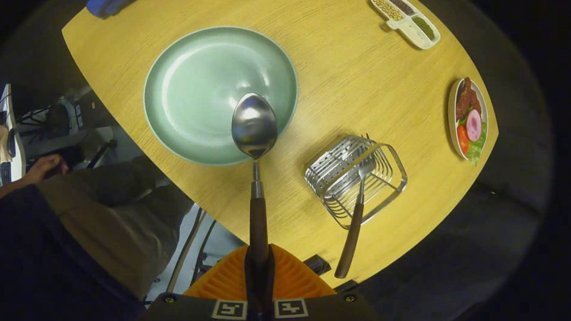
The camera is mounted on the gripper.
(1) 0.2 m: is the wooden table at (342, 77) farther than that from the camera?
Solution: yep
(2) The green plate: less than 0.49 m from camera?
Solution: yep
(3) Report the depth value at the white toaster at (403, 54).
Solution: white toaster not found
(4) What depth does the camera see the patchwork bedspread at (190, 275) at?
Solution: not in the image
(5) Find a fork and give the pixel.
Solution: (354, 222)
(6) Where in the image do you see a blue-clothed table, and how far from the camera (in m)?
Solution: can't see any blue-clothed table
